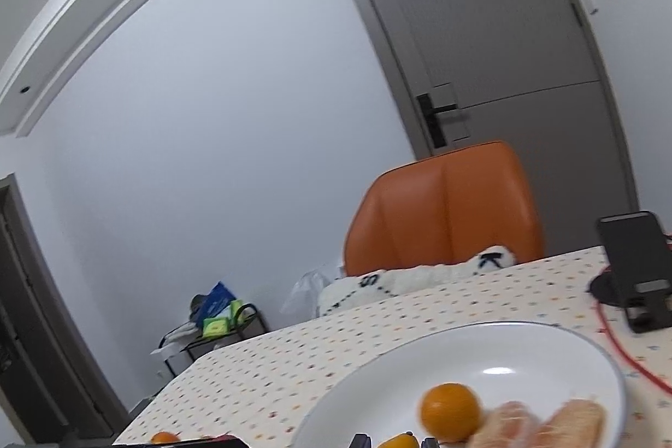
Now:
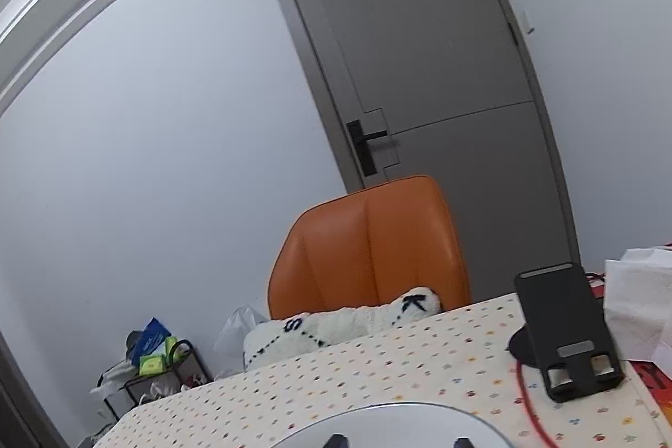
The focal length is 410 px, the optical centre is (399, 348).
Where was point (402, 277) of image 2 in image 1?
[479, 235]
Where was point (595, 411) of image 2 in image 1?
[671, 340]
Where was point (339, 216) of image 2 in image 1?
[416, 179]
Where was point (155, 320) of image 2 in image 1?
[220, 285]
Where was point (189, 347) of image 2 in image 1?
[254, 311]
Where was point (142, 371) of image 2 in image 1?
[206, 333]
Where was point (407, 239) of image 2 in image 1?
[484, 201]
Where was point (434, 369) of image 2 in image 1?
[520, 306]
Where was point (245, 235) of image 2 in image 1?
[315, 202]
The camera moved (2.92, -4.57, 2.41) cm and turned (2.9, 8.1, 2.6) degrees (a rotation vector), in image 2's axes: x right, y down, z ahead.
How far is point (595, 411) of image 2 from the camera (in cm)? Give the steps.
Same point in image 1: (671, 340)
Lens distortion: too large to triangulate
Depth: about 26.7 cm
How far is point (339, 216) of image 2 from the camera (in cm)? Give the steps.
Same point in image 1: (416, 179)
Lens distortion: too large to triangulate
Depth: about 83.2 cm
